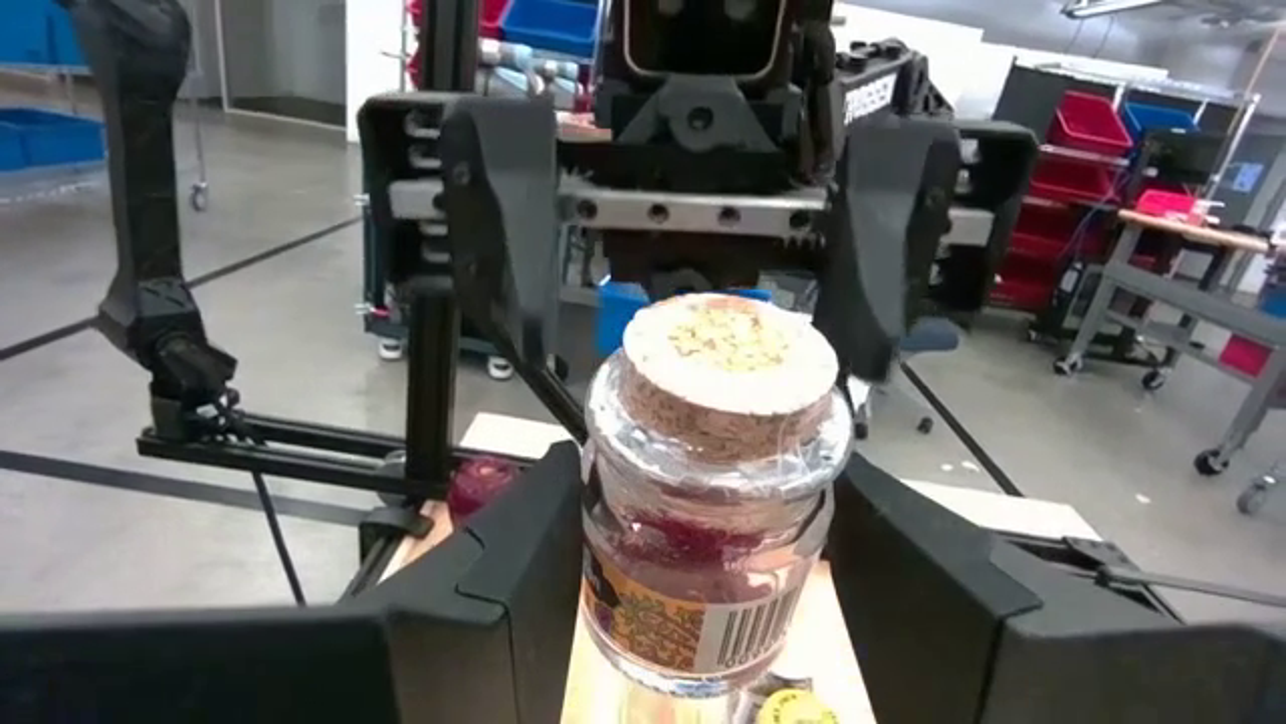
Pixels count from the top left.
With the gripper opened to 5 centimeters, will the cork at 730,371 fit between the fingers? Return JSON. Answer: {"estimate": true}
how far is it the jar at 716,409 to the cork at 730,371
[cm] Return JSON. Answer: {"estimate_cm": 0.9}
Compute the depth of the jar at 716,409 in camera coordinates. [cm] Return JSON. Answer: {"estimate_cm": 8.4}
